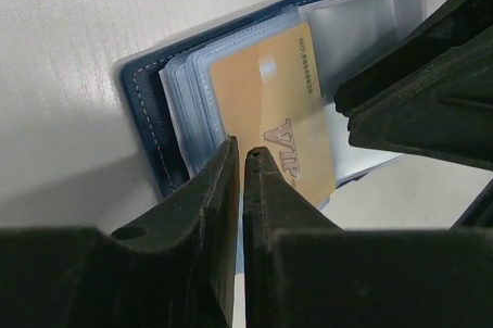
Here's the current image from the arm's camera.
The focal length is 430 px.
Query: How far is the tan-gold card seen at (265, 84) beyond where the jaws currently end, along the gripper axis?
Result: Approximately 30 millimetres.
